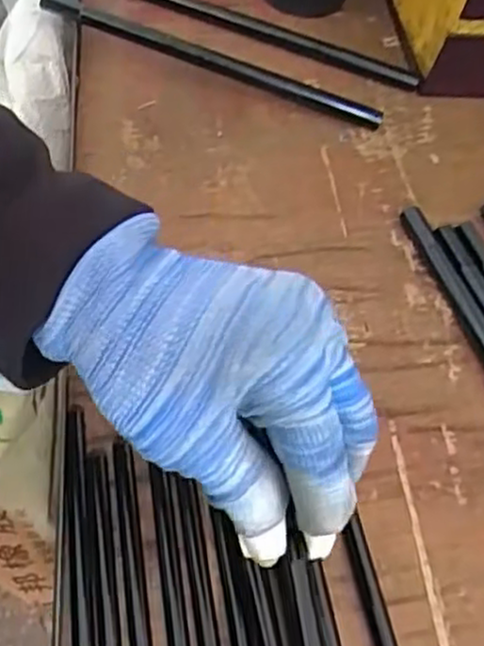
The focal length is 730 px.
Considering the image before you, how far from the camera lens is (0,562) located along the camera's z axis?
2.197 ft

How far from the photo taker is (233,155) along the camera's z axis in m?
0.436

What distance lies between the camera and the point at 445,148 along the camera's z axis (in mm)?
474

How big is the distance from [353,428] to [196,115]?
0.271m

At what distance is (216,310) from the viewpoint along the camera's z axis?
8.59 inches

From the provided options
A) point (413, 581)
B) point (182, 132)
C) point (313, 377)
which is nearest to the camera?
point (313, 377)

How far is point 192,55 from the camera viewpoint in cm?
46.3

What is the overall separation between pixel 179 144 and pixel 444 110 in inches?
7.18

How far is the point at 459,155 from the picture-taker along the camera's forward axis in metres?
0.473

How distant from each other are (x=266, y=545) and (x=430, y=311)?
7.80 inches

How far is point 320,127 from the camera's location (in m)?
0.461

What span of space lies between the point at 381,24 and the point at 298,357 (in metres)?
0.407

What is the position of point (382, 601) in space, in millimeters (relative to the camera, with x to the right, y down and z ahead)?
(56, 114, 317)

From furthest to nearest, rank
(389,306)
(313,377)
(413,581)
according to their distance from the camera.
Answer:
1. (389,306)
2. (413,581)
3. (313,377)

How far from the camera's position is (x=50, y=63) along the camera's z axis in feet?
1.533

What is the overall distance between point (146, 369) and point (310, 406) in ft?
0.162

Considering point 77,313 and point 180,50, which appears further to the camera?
point 180,50

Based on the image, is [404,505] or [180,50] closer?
[404,505]

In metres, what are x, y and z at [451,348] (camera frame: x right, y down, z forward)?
(0.105, 0.012, 0.392)

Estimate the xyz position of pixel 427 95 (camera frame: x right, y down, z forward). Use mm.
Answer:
(120, -151, 492)

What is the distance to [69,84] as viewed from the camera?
0.464 m

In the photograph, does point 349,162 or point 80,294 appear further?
point 349,162

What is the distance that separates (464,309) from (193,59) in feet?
0.749
